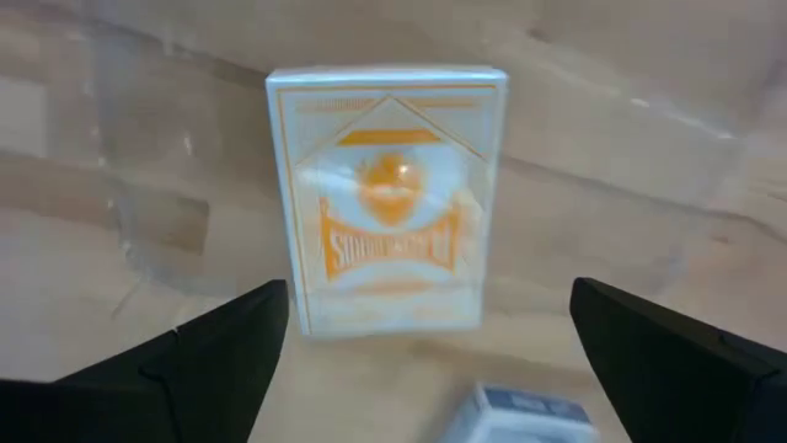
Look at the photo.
To center the gripper on the orange-and-white card box at column 386, row 217, go left or right?
Answer: In the photo, the orange-and-white card box at column 386, row 217 is found to the left of the gripper.
Does the blue card box at column 523, row 416 lie closer than 270 millimetres to the tips of the claw? Return a boolean.
Answer: True
Determine the axial distance between the fingertips and the orange-and-white card box at column 386, row 217.
Answer: The forward offset of the orange-and-white card box at column 386, row 217 from the gripper's fingertips along the approach axis is 24 millimetres.
Tool frame: the orange-and-white card box at column 386, row 217's up/down offset from the tool axis?
Answer: The gripper's vertical error to the orange-and-white card box at column 386, row 217, expressed in its own frame, is 14 millimetres up.
